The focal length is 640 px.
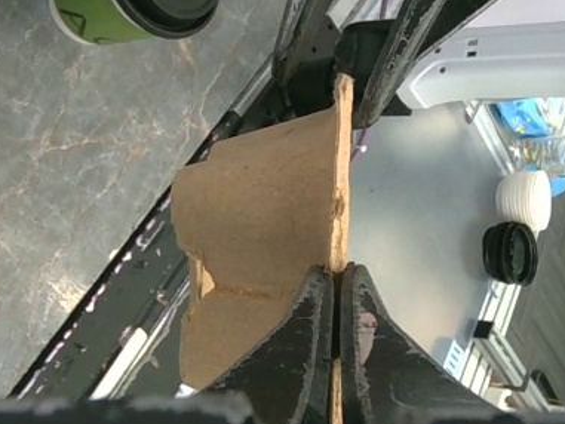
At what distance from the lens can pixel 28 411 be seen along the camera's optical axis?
3.5cm

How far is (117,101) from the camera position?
1.739 feet

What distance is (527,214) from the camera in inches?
37.51

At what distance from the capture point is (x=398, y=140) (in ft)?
2.592

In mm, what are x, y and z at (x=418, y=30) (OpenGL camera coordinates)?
(37, 49, -168)

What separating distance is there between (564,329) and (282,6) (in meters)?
2.844

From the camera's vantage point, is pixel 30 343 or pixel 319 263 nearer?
pixel 319 263

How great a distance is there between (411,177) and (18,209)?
487mm

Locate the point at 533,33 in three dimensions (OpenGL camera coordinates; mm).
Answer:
(199, 142, -486)

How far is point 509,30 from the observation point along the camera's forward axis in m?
0.499

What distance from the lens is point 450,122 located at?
2.884 feet

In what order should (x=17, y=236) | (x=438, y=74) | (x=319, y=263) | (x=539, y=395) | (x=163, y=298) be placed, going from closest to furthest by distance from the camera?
(x=319, y=263) → (x=17, y=236) → (x=438, y=74) → (x=163, y=298) → (x=539, y=395)

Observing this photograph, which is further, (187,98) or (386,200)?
(386,200)

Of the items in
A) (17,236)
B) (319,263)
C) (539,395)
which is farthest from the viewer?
(539,395)

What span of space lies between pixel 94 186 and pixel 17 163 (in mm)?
60

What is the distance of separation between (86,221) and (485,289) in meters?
0.629

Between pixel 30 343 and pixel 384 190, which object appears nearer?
pixel 30 343

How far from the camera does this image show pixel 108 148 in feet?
1.720

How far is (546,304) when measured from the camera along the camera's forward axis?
9.501 feet

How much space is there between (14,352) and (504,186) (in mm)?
743

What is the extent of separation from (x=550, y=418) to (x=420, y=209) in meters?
0.808

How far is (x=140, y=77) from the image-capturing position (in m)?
0.545

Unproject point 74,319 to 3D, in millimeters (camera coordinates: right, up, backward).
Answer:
(-155, -81, -505)
